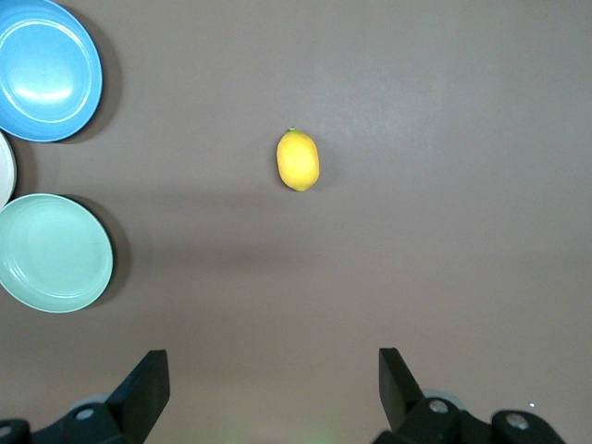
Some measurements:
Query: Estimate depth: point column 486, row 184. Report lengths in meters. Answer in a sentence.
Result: From the viewpoint of this photo, point column 486, row 184 is 0.553m away.
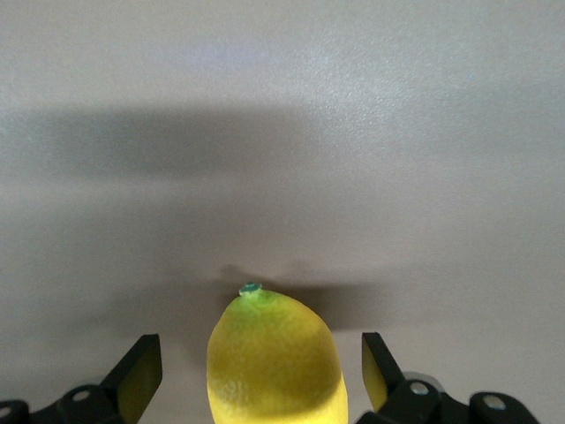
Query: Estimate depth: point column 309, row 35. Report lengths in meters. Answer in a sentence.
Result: From the viewpoint of this photo, point column 309, row 35 is 0.143m away.
